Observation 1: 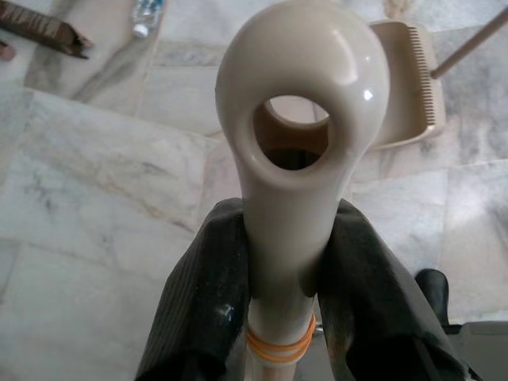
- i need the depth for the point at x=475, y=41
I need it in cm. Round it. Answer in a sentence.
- Seen from the camera, the point at x=475, y=41 lies at a depth of 48 centimeters.
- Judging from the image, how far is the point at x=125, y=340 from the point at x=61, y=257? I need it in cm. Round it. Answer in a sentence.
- Measured in 3D, the distance from the point at x=125, y=340 to the point at x=61, y=257 is 22 centimeters.
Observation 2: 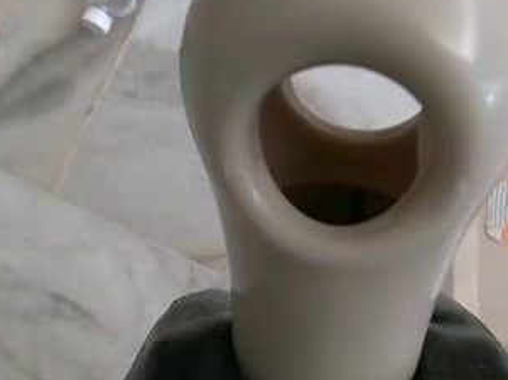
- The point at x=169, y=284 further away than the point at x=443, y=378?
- Yes
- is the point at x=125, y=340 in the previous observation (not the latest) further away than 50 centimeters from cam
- Yes
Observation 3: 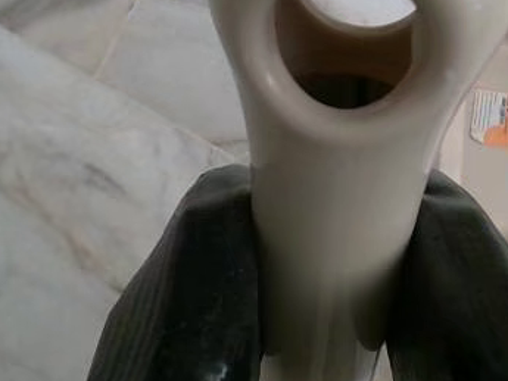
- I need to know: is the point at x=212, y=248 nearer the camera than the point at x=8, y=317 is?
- Yes
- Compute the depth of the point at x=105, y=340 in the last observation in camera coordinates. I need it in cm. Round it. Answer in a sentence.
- The distance between the lens and the point at x=105, y=340 in the last observation is 6 centimeters.
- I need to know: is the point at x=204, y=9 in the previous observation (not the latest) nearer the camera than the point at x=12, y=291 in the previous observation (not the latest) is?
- Yes
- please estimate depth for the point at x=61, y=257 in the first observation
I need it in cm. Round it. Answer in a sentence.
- The estimated depth of the point at x=61, y=257 in the first observation from the camera is 66 centimeters.
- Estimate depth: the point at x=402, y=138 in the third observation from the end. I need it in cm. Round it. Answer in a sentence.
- The range from the camera to the point at x=402, y=138 in the third observation from the end is 66 centimeters.
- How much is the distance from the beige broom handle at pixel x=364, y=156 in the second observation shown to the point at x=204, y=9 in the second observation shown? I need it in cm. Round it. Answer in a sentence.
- The point at x=204, y=9 in the second observation shown lies at a distance from the beige broom handle at pixel x=364, y=156 in the second observation shown of about 2 centimeters.
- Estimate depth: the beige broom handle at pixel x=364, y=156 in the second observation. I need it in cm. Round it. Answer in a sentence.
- The beige broom handle at pixel x=364, y=156 in the second observation is at a depth of 7 centimeters.
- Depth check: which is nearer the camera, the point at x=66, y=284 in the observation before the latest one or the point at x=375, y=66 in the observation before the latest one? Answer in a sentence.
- Of the two, the point at x=66, y=284 in the observation before the latest one and the point at x=375, y=66 in the observation before the latest one, the one nearest the camera is the point at x=375, y=66 in the observation before the latest one.
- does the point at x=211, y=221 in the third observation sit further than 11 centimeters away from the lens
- No
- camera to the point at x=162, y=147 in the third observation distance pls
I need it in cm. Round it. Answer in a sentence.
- Relative to the camera, the point at x=162, y=147 in the third observation sits at a depth of 69 centimeters.
